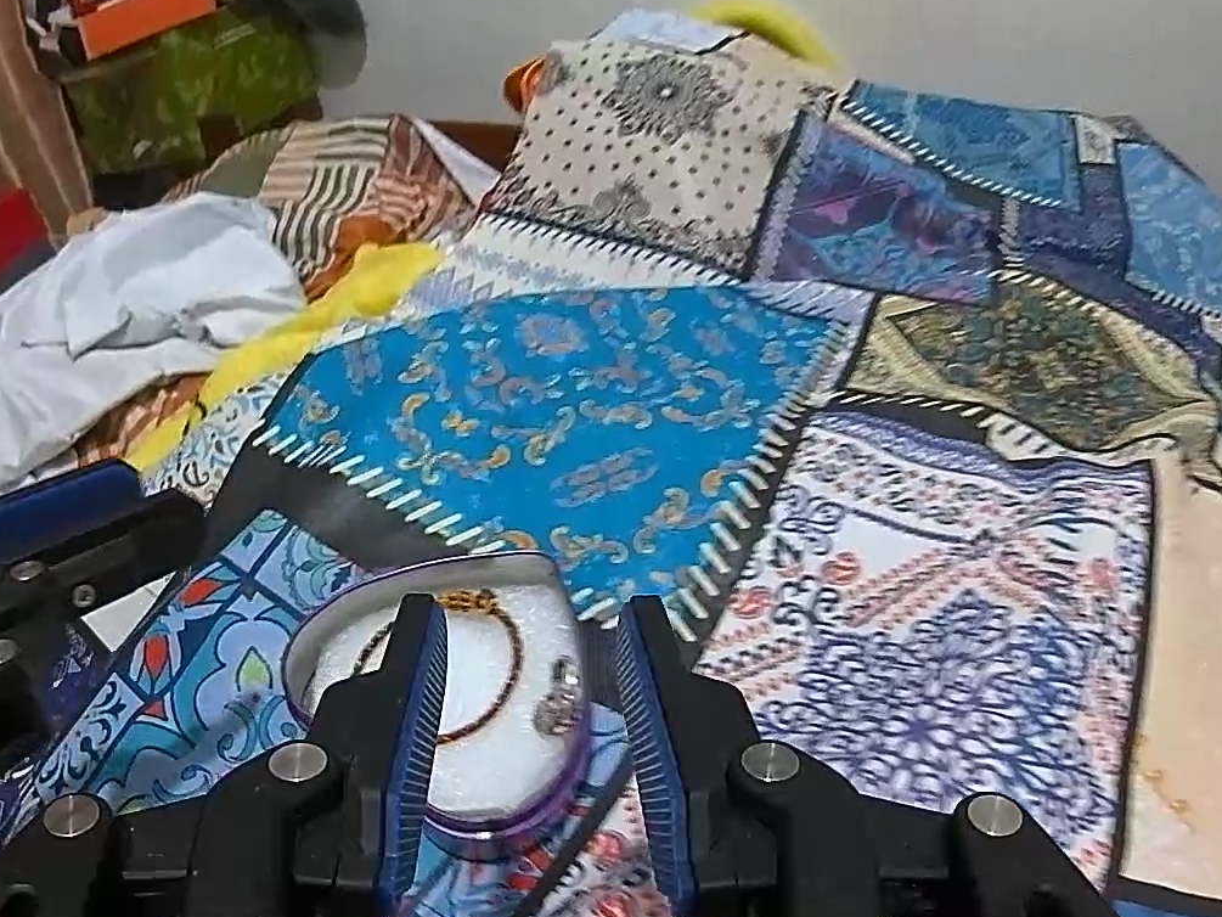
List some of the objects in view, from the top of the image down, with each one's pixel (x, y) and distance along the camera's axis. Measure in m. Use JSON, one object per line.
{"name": "white cloth", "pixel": [669, 29], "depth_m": 0.659}
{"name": "yellow cloth", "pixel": [378, 276], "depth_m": 0.583}
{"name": "silver earring", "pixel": [557, 713], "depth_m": 0.218}
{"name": "heart-shaped jewelry box", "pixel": [513, 746], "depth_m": 0.218}

